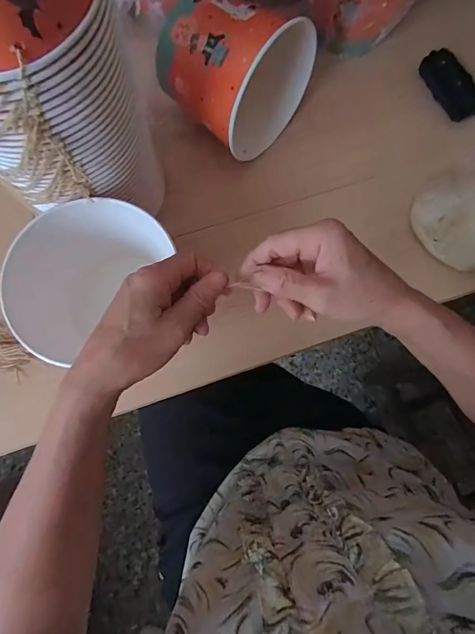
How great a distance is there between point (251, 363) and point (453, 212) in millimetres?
316

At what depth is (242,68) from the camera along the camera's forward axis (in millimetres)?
387

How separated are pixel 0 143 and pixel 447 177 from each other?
0.515m

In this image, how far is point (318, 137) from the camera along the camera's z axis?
526mm

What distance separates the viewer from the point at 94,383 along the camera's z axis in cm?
26.0

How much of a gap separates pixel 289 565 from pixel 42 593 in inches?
6.83

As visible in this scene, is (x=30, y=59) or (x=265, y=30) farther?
(x=265, y=30)

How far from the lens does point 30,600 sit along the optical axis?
25.9cm

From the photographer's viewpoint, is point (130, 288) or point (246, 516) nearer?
point (130, 288)

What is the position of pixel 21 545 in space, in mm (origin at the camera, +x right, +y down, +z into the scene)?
(-146, 154, 263)

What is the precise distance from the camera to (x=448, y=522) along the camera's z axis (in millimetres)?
286

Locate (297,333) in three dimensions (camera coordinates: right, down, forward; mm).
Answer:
(76, 20, 481)

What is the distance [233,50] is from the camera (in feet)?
1.268

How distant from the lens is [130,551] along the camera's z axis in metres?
0.509

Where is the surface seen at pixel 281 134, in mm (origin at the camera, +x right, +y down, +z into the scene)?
(62, -258, 524)

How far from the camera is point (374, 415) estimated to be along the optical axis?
42.23 inches

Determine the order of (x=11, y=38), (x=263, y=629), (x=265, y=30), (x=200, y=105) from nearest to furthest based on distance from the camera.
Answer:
(x=11, y=38)
(x=263, y=629)
(x=265, y=30)
(x=200, y=105)

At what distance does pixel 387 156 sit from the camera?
51.4 cm

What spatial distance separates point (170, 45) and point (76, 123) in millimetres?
204

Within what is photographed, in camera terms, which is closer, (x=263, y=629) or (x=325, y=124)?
(x=263, y=629)

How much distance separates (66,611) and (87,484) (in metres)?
0.083

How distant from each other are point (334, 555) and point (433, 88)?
596 millimetres

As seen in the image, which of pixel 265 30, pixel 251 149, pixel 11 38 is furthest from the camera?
pixel 251 149
